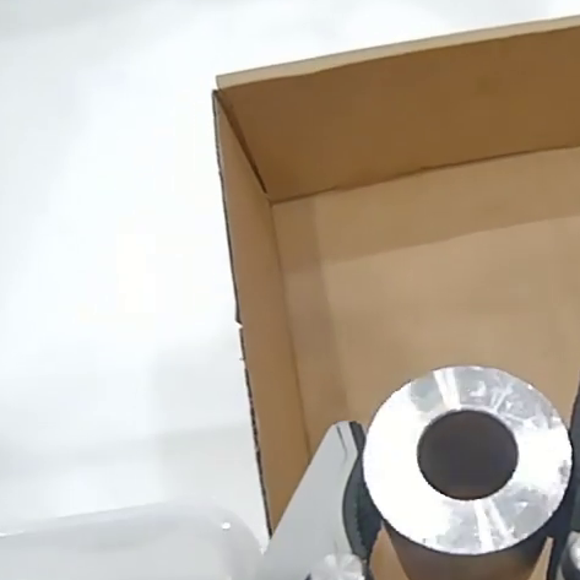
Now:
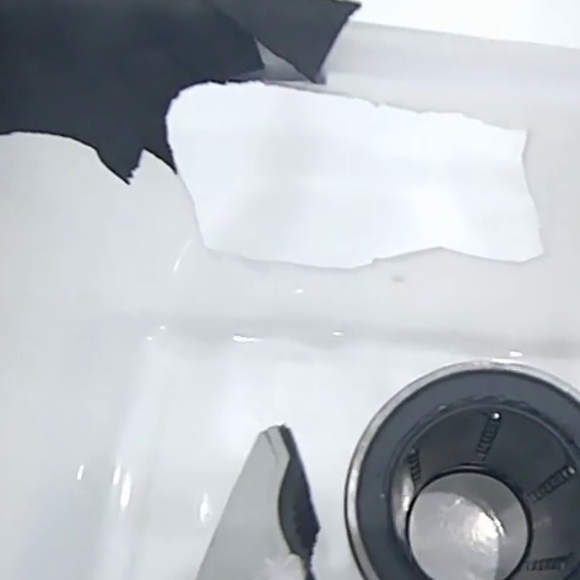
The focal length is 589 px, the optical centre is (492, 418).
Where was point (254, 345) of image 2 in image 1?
out of view
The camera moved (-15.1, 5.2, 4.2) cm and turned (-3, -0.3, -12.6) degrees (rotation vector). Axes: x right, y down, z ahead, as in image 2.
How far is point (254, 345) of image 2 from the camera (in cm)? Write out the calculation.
Match in image 1: out of view, so can't triangulate
Depth by eye ≈ 17.8 cm
